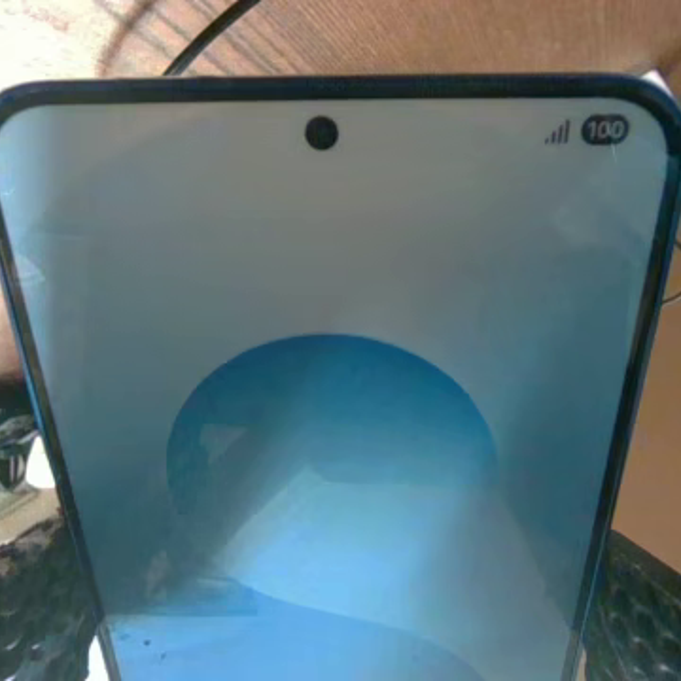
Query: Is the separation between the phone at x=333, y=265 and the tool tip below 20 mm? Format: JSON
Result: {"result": false}
